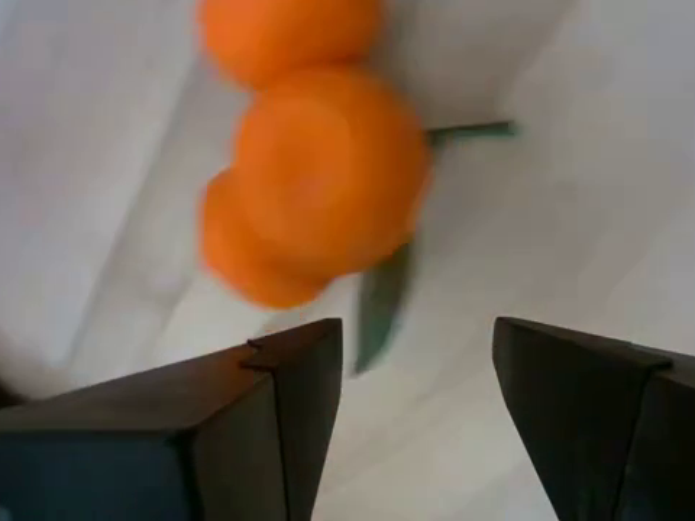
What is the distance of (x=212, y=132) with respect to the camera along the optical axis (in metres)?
0.15

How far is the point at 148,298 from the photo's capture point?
0.18 metres

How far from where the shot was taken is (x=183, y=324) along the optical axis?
0.18 m

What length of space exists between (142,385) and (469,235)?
0.365 ft

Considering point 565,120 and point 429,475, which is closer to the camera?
point 565,120

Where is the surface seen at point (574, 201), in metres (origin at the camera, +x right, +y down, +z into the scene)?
(0.067, -0.017, 0.134)

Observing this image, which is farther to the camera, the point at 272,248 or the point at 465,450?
the point at 465,450

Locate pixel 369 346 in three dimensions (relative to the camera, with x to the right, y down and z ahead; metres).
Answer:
(0.008, 0.031, 0.167)

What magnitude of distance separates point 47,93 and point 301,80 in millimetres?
107

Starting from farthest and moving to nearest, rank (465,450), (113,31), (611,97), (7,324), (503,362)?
(7,324), (465,450), (113,31), (611,97), (503,362)

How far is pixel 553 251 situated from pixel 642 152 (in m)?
0.04

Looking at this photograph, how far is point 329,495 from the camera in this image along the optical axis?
0.644ft

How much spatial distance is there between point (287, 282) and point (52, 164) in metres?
0.11

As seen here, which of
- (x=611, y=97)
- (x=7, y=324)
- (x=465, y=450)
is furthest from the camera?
(x=7, y=324)

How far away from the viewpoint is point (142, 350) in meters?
0.19

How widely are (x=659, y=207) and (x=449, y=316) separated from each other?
7.0cm

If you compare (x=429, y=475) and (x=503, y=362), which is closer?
(x=503, y=362)

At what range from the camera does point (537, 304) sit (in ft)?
0.48

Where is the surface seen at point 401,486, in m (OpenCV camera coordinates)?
(0.022, 0.092, 0.186)

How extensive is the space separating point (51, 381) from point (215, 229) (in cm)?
14.2

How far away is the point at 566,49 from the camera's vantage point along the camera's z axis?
0.399 ft

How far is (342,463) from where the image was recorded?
189 mm

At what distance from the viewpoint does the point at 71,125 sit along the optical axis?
164 millimetres
